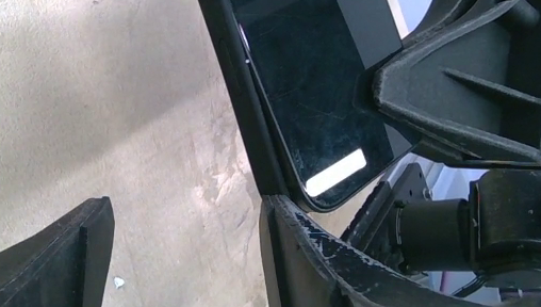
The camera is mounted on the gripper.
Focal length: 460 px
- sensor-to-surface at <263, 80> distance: 13.9 cm
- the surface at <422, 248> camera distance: 42.3 cm
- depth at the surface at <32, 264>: 8.4 cm
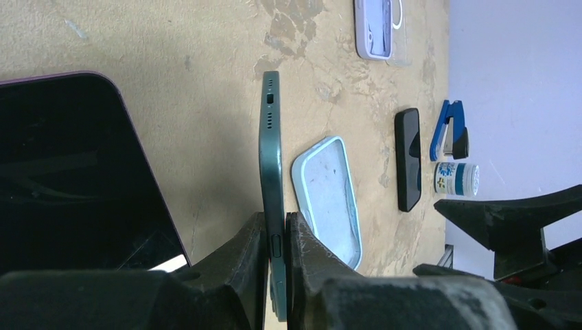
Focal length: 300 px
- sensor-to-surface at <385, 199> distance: 40.1 cm
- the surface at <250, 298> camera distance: 8.2 cm
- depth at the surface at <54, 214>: 11.9 cm
